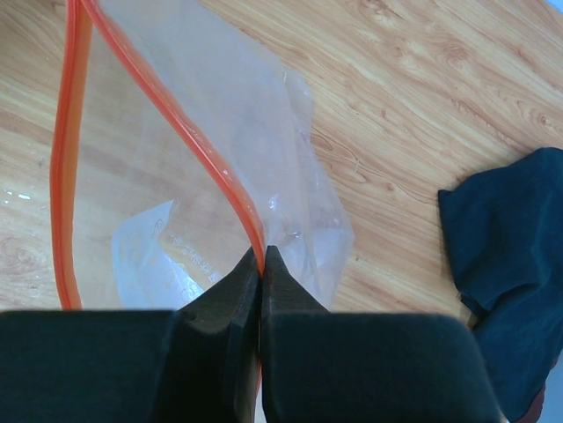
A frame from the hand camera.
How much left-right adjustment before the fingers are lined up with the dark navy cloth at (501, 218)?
Right: 9.9 in
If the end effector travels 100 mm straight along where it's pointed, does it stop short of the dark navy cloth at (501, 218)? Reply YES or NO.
YES
